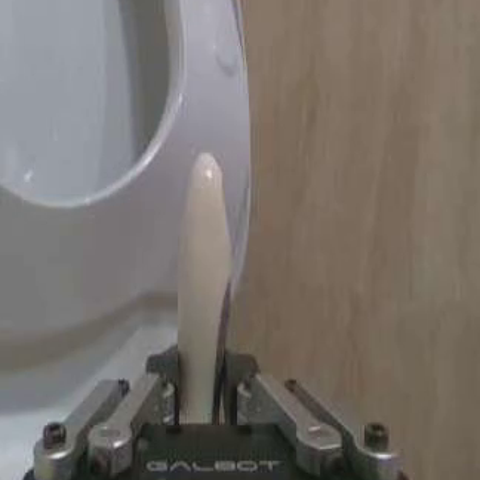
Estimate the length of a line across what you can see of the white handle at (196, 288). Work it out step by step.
True size ≈ 2.1 cm
Edge pixels: (178, 288), (230, 288)
Size in the image = 230 − 178 = 52 px
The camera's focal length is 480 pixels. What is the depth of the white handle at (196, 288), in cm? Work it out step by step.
Depth = focal length × true size / size in the image = 480 × 2.1 / 52 = 19.4 cm
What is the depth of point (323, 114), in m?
0.730
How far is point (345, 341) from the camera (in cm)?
66.9
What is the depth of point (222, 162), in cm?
38.7
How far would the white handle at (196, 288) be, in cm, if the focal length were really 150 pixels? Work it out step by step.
Depth = focal length × true size / size in the image = 150 × 2.1 / 52 = 6.1 cm
